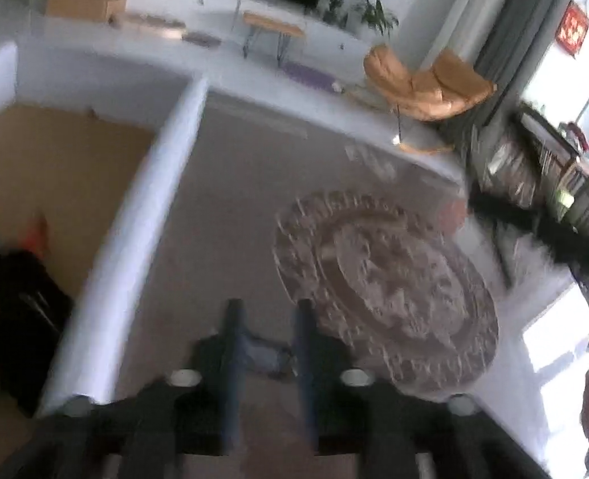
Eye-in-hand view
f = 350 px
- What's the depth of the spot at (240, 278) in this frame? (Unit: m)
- Roughly 0.301 m.
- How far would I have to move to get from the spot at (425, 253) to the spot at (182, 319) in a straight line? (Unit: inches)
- Roughly 12.1 in.
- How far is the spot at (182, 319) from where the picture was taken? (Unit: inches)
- Roughly 10.0 in.
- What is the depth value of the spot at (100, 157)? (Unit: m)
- Roughly 0.355 m.
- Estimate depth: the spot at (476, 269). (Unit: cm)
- Roughly 45.8 cm.
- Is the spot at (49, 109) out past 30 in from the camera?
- No.
